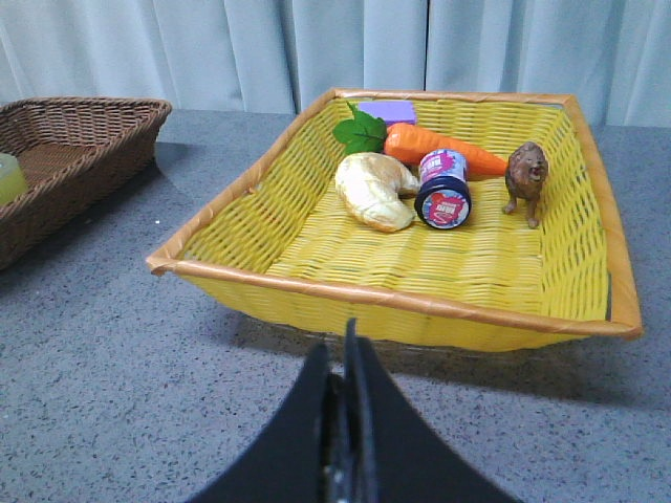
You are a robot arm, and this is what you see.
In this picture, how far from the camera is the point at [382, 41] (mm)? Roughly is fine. 695
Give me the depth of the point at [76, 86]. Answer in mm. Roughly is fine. 884
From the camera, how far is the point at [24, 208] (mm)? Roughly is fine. 441
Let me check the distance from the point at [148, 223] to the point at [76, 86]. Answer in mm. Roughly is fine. 499
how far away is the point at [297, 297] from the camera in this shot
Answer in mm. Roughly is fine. 313
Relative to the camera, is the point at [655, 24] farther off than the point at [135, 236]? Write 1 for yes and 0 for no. 1
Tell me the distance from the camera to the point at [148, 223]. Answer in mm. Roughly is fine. 527
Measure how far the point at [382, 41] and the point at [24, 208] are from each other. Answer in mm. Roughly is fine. 478
